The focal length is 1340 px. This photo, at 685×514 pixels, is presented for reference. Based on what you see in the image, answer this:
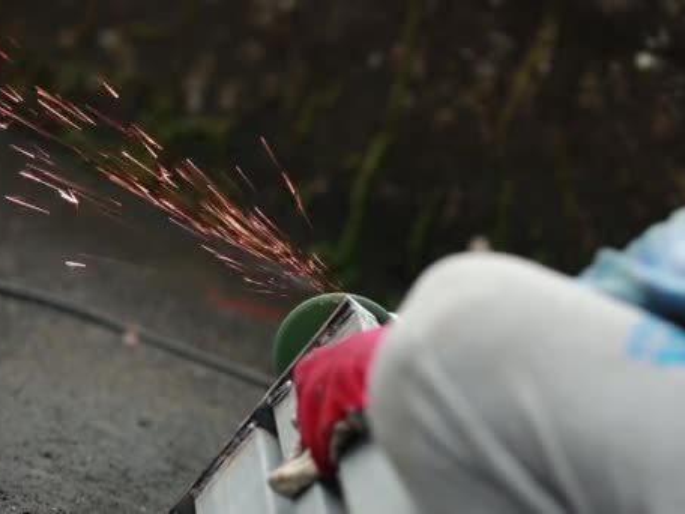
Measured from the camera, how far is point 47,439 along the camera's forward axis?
3021 mm

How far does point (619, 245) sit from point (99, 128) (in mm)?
1824

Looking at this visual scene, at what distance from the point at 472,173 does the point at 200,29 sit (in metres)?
1.05

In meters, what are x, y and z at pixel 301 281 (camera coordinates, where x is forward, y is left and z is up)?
(3.49, 0.11, -0.06)

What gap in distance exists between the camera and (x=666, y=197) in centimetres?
406

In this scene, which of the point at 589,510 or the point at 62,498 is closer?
the point at 589,510

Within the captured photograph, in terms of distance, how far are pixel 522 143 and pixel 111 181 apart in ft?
4.63

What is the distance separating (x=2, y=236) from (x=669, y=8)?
2.14 m

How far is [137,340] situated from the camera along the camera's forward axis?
3771mm

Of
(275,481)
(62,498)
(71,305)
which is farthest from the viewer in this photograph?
(71,305)

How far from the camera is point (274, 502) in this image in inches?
79.0

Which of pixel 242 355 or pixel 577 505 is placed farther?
pixel 242 355

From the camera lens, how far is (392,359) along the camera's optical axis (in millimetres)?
1367

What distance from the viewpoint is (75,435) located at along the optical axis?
3.10m

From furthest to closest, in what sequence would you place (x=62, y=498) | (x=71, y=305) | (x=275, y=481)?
1. (x=71, y=305)
2. (x=62, y=498)
3. (x=275, y=481)

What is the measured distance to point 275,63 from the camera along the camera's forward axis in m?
4.43

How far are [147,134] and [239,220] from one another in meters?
0.80

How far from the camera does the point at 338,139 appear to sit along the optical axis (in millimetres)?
4389

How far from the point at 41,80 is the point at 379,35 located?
1.21 meters

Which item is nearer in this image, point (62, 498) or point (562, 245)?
point (62, 498)

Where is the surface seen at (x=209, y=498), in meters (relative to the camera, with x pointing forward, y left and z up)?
(2.32, 0.23, -0.41)

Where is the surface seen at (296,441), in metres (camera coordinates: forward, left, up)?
(2.08, 0.07, -0.29)

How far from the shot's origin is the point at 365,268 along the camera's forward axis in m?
4.40
